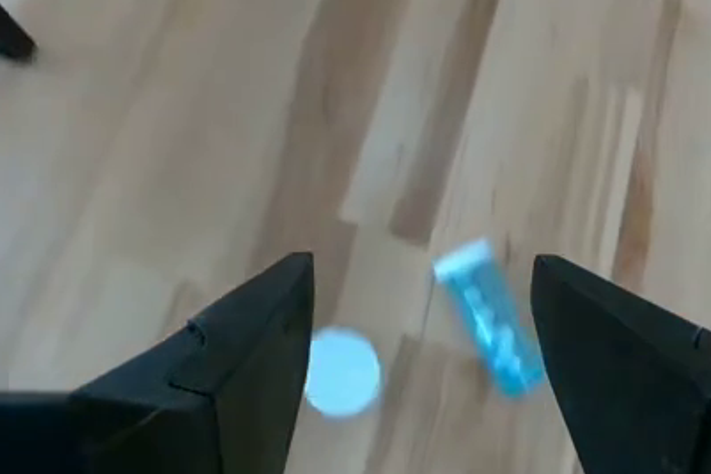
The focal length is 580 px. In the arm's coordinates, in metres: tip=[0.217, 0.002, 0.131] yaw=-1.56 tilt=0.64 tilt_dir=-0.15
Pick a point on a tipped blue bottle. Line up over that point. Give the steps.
Tipped blue bottle: at (486, 315)
Spot straight below the gripper: (368, 319)
Offset right in the picture ~ 0.051 m
Offset up in the picture ~ 0.000 m
Picture right, in the arm's axes = (cos(yaw), sin(yaw)) = (cos(-1.56), sin(-1.56)) = (0.011, -1.000)
Picture up, in the arm's axes = (-sin(yaw), cos(yaw)) = (1.000, 0.011)
Move = offset right * picture right + offset up * picture up = 0.051 * (0.011, -1.000) + 0.000 * (1.000, 0.011) = (0.001, -0.051) m
Goal = tip + move = (0.217, 0.002) + (0.001, -0.051) = (0.218, -0.049) m
Length of the move = sqrt(0.001**2 + (-0.051)**2) = 0.051 m
Lined up to begin with (within 0.02 m)? 0.051 >= 0.02, so no
